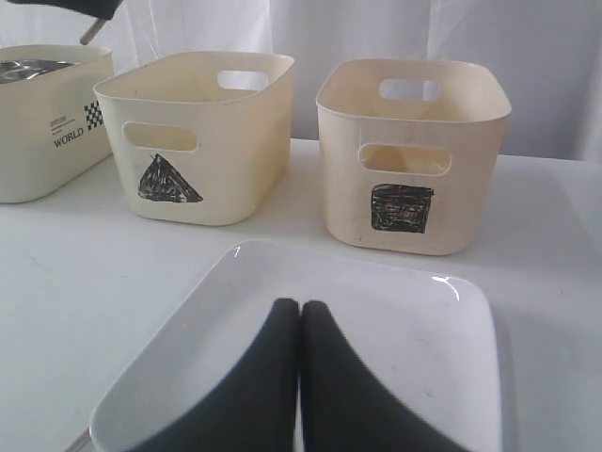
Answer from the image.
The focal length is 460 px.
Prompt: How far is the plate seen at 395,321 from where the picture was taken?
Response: 0.372 meters

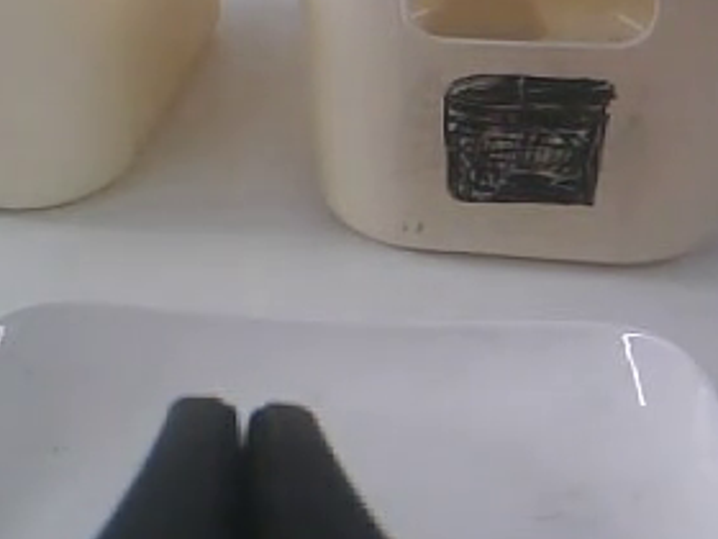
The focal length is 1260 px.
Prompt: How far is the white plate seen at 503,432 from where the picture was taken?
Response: 0.389 meters

